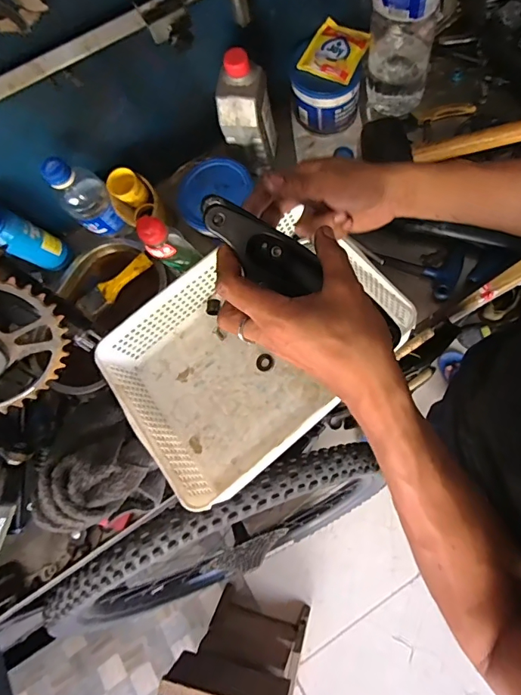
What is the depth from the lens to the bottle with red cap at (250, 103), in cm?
61.2
